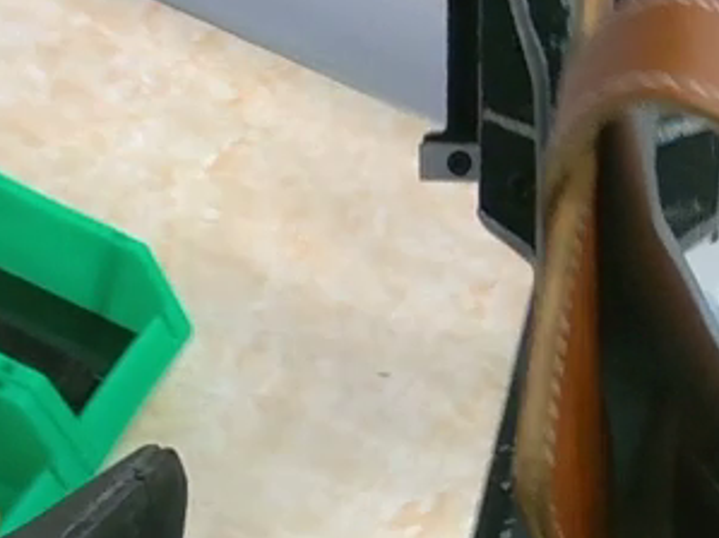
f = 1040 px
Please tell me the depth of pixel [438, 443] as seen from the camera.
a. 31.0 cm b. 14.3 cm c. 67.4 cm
c.
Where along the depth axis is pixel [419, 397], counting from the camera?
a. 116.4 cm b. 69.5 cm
b.
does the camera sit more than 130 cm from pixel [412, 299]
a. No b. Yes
a.
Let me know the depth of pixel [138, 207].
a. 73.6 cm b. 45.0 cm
a.
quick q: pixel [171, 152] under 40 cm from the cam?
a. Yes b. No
b.
